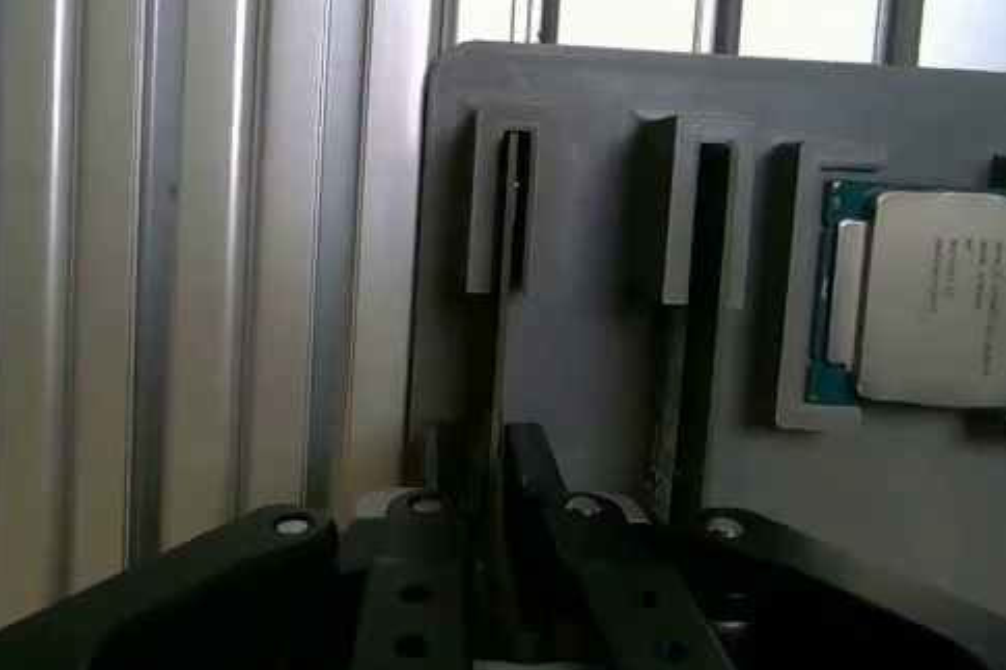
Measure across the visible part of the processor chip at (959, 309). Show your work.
Physical span: about 4.3 cm
Endpoints: (949, 407), (971, 193)
Span in the image = sqrt((971 - 949)^2 + (407 - 193)^2) = 215 px
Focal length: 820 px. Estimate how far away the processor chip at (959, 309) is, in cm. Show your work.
Distance = focal length * physical span / span in the image = 820 * 4.3 / 215 = 16.4 cm
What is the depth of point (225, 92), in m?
0.18
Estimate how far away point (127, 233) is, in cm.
18.2
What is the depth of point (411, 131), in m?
0.18
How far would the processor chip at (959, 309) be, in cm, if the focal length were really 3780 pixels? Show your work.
Distance = focal length * physical span / span in the image = 3780 * 4.3 / 215 = 75.6 cm
